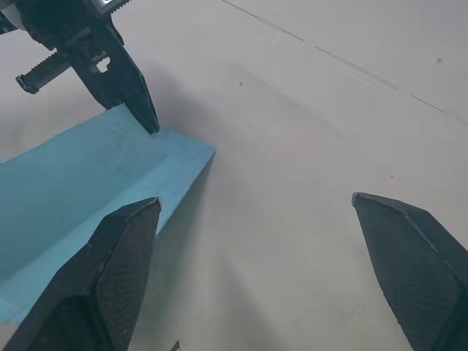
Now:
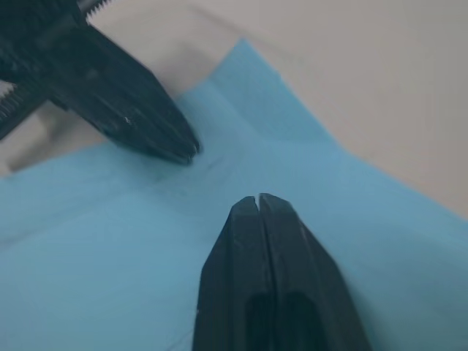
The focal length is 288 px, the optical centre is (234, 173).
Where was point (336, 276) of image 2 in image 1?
on the gripper
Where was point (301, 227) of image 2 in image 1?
on the gripper
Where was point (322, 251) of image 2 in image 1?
on the gripper
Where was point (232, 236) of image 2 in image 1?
on the gripper
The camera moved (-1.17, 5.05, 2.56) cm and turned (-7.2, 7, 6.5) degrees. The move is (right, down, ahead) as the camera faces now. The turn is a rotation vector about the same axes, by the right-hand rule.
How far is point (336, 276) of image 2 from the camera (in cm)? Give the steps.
In image 1: it moves with the camera, so can't triangulate
Depth ≈ 6.2 cm
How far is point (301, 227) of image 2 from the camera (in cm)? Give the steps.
In image 1: it moves with the camera, so can't triangulate
Depth ≈ 7.1 cm
